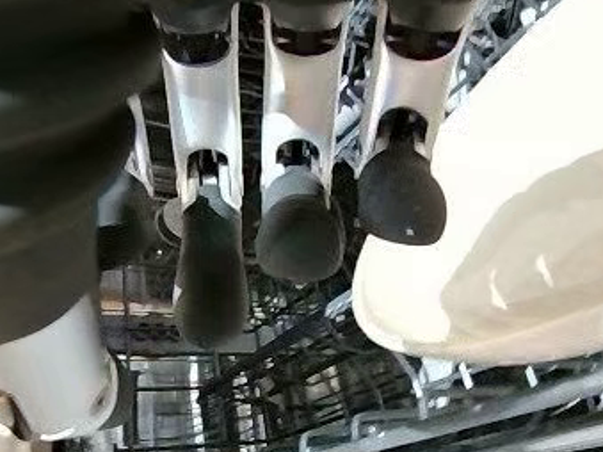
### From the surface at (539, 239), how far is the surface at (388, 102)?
The distance separating the surface at (539, 239) and the surface at (388, 102) is roughly 8.0 centimeters.

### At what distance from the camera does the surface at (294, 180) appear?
The surface at (294, 180) appears at a camera distance of 13.8 centimeters.

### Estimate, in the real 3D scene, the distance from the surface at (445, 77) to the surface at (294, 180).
The actual distance between the surface at (445, 77) and the surface at (294, 180) is close to 3.8 centimeters.

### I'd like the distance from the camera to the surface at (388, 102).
The camera depth at the surface at (388, 102) is 13.8 centimeters.

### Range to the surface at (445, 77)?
From the viewpoint of this photo, the surface at (445, 77) is 12.8 centimeters away.

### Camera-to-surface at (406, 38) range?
Looking through the camera, the surface at (406, 38) is about 12.9 centimeters away.

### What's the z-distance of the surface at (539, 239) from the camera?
The camera depth at the surface at (539, 239) is 18.8 centimeters.

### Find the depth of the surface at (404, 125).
The camera is separated from the surface at (404, 125) by 13.8 centimeters.

